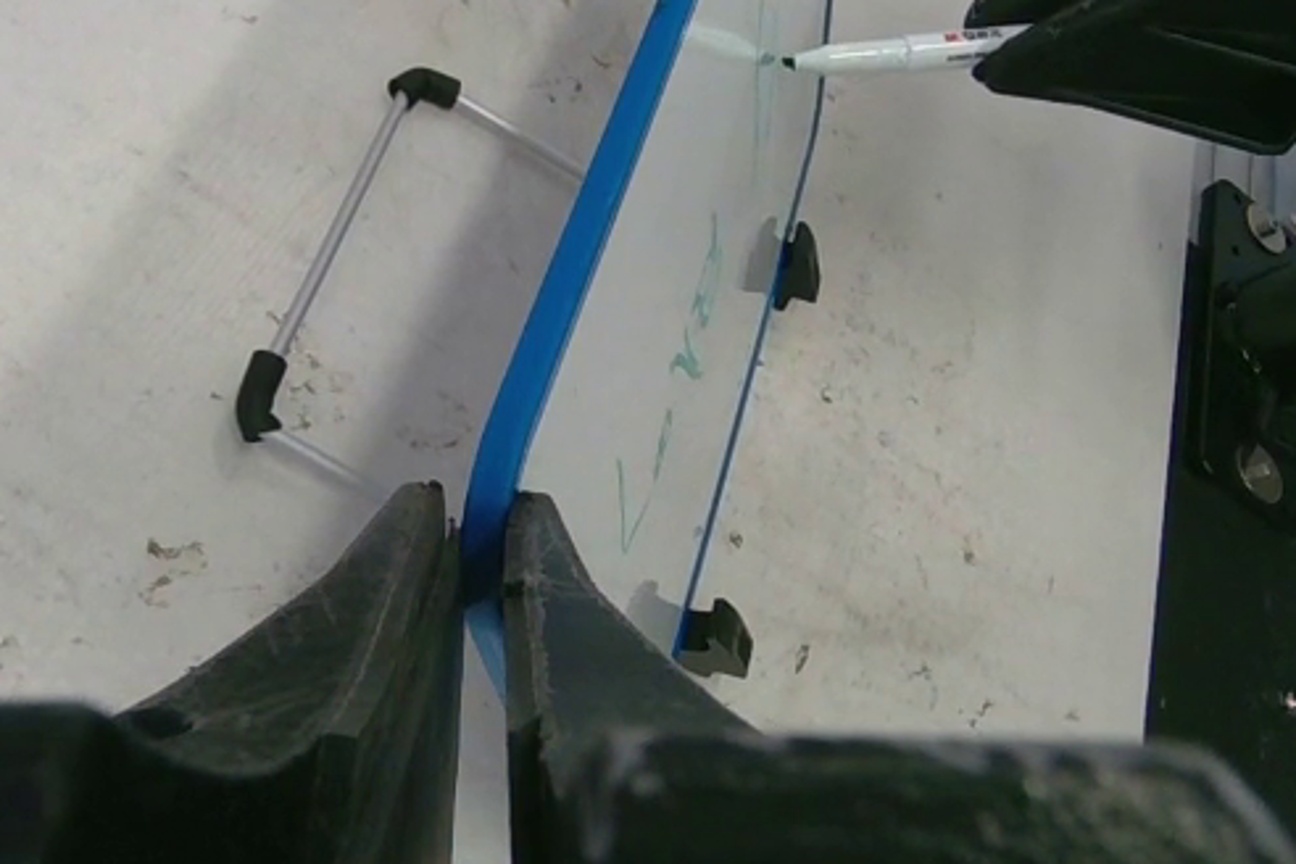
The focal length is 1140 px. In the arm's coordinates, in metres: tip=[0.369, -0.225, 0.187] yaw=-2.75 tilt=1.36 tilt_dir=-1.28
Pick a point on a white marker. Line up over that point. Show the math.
White marker: at (939, 51)
Going straight down, the gripper lands at: (204, 715)
Offset right in the picture ≈ 0.138 m
Offset up in the picture ≈ 0.158 m
Picture right, in the arm's axes = (cos(yaw), sin(yaw)) = (cos(-2.75), sin(-2.75)) = (-0.924, -0.382)
Picture up, in the arm's axes = (-sin(yaw), cos(yaw)) = (0.382, -0.924)
Move = offset right × picture right + offset up × picture up = 0.138 × (-0.924, -0.382) + 0.158 × (0.382, -0.924) = (-0.067, -0.199) m
Target = tip + move = (0.369, -0.225) + (-0.067, -0.199) = (0.302, -0.424) m
Distance to move = √((-0.067)² + (-0.199)²) = 0.210 m
Lined up before the move (within 0.02 m)? 0.210 ≥ 0.02, so no
